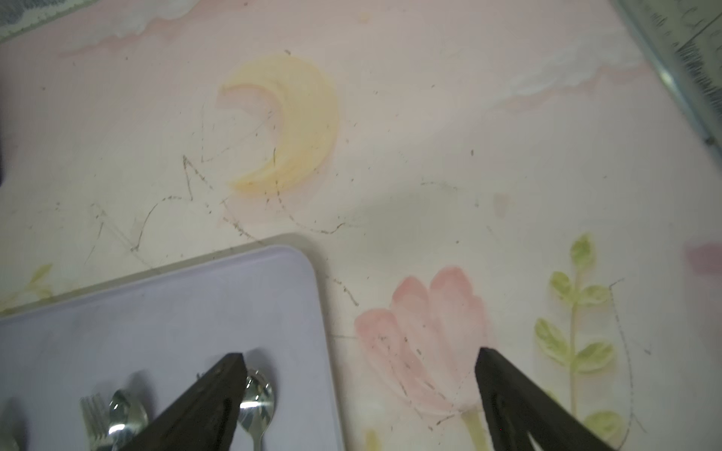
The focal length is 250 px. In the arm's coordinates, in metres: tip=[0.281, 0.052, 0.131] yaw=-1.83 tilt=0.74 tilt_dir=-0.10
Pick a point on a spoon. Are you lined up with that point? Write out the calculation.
Spoon: at (259, 400)
Going straight down, the gripper lands at: (379, 327)
Gap right in the image ≈ -0.099 m
Gap up in the image ≈ -0.055 m
Image right, in the arm's axes = (cos(yaw), sin(yaw)) = (cos(-1.83), sin(-1.83)) = (-0.256, -0.967)
Image up, in the arm's axes = (-sin(yaw), cos(yaw)) = (0.967, -0.256)
Move = gap right · image right + gap up · image up = -0.099 · (-0.256, -0.967) + (-0.055) · (0.967, -0.256) = (-0.028, 0.110) m
Goal = tip + move = (0.281, 0.052) + (-0.028, 0.110) = (0.253, 0.162) m
Distance to move = √((-0.028)² + 0.110²) = 0.114 m
Lined up (within 0.02 m)? 0.114 ≥ 0.02, so no
